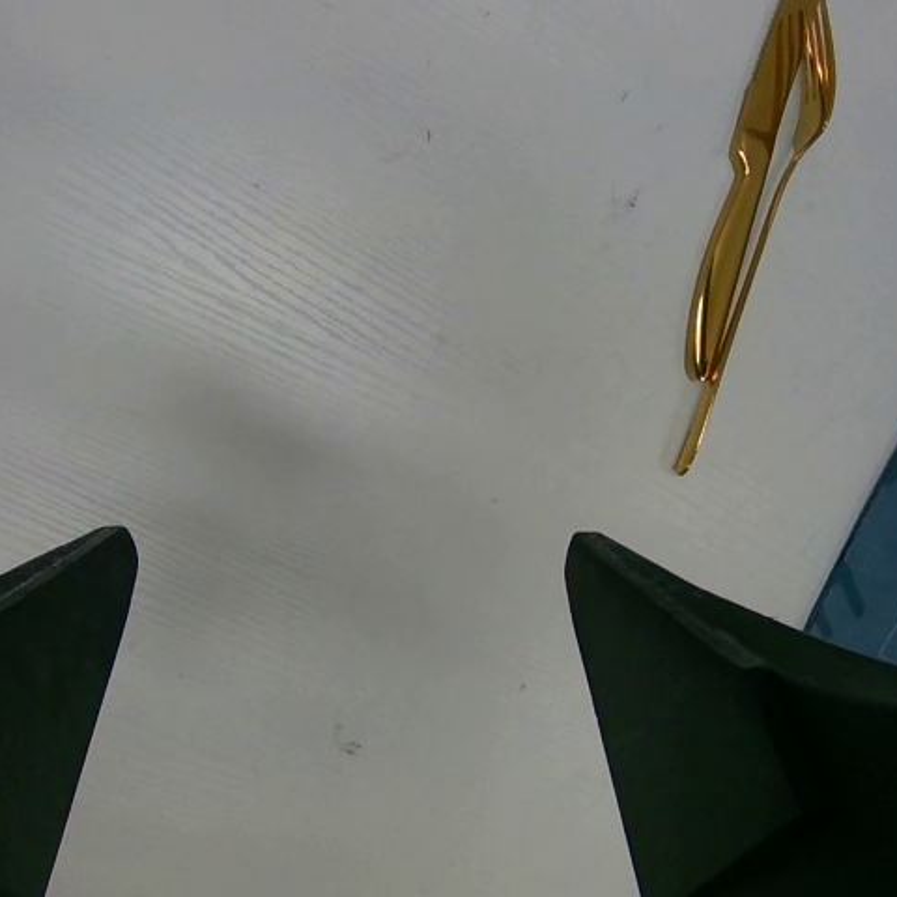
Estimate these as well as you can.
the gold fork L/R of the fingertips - right
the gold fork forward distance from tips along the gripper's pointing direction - 26.6cm
